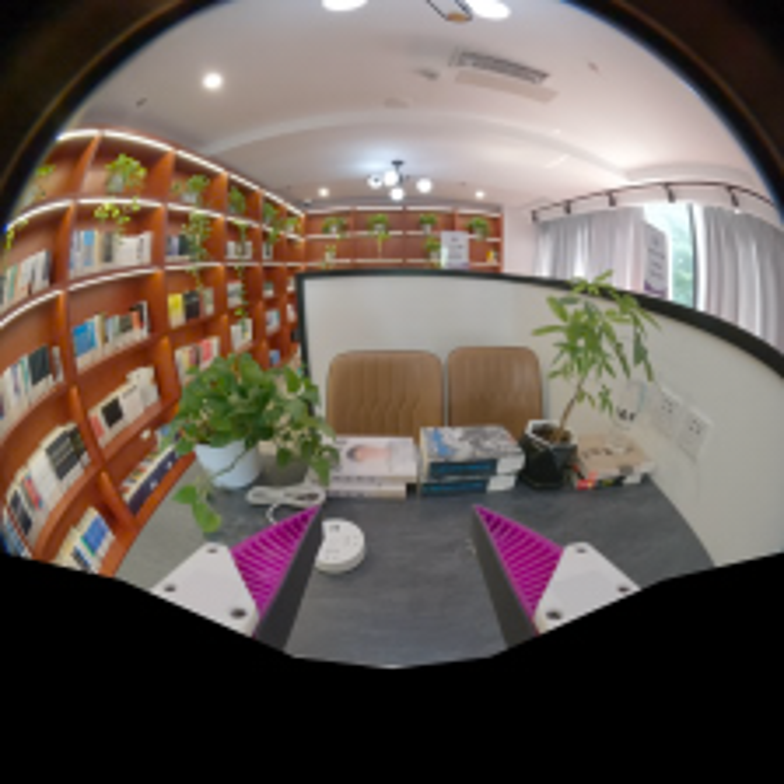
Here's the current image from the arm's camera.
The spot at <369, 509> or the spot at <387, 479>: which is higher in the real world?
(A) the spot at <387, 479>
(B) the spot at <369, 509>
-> (A)
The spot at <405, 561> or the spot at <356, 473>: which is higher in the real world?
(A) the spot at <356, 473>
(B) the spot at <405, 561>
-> (A)
